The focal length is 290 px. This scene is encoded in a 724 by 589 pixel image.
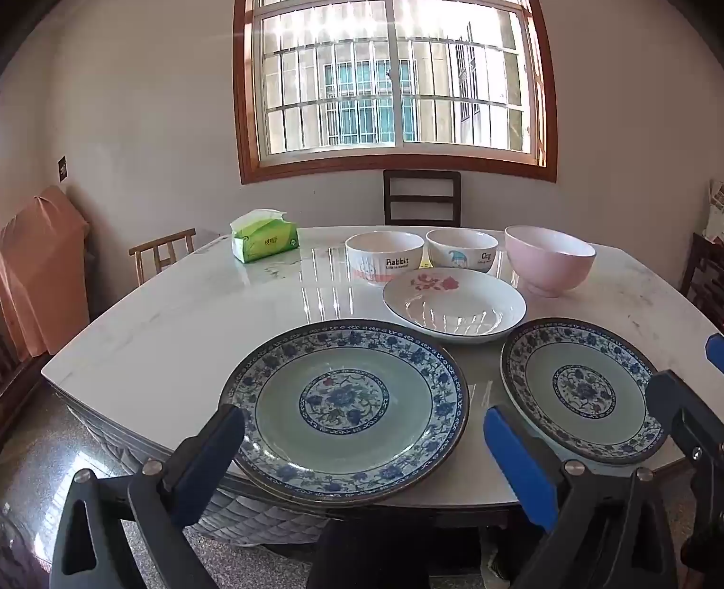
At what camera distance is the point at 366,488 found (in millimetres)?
144

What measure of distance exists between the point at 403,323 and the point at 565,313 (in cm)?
23.3

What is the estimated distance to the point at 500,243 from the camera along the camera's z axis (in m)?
0.618

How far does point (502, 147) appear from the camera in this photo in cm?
124.0

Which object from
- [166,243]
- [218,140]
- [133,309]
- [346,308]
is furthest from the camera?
[166,243]

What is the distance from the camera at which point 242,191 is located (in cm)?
130.8

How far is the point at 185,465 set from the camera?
61 millimetres

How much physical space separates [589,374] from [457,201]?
3.652 feet

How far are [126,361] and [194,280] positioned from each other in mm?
257

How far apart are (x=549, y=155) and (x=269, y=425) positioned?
1488 mm

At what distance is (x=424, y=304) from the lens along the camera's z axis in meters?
0.371

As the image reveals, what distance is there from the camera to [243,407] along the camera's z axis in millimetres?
209

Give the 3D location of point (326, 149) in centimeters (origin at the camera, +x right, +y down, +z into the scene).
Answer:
(-17.7, -72.5, 131.8)

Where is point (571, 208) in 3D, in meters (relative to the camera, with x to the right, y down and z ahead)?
(1.040, -0.455, 1.132)

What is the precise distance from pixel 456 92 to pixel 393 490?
1598 mm

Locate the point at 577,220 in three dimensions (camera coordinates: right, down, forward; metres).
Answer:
(1.089, -0.404, 1.150)

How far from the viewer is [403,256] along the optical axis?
0.382 m

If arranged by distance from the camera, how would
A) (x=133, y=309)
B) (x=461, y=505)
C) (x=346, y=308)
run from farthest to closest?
(x=133, y=309) > (x=346, y=308) > (x=461, y=505)

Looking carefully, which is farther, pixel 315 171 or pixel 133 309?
pixel 315 171

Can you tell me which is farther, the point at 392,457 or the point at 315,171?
the point at 315,171

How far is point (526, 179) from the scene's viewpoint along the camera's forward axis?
44.17 inches

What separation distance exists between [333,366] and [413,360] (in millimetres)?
74

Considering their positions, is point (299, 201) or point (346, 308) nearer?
point (346, 308)
